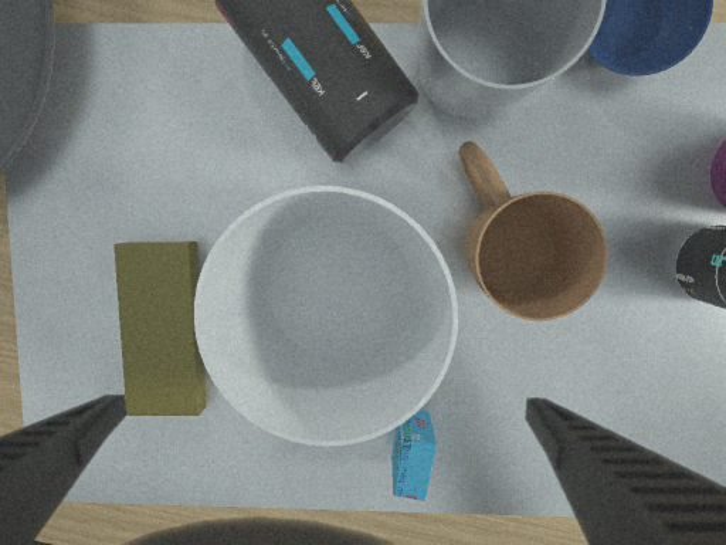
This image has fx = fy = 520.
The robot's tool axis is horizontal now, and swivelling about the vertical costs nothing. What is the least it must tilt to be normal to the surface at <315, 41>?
Approx. 89°

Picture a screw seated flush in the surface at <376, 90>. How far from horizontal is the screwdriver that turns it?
Approx. 71°

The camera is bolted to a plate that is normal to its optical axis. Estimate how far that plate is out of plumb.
Approx. 82°

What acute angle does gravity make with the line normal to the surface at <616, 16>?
Approx. 0°

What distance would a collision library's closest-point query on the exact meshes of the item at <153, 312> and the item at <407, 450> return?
Approx. 13.9 centimeters

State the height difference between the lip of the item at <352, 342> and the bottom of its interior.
Approx. 10.0 centimeters

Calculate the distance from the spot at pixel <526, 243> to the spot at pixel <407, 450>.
Approx. 15.9 centimeters

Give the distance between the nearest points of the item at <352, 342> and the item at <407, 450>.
Approx. 3.2 centimeters

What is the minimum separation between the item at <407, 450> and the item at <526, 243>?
Approx. 9.5 centimeters

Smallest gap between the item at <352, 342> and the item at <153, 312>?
Approx. 4.2 centimeters

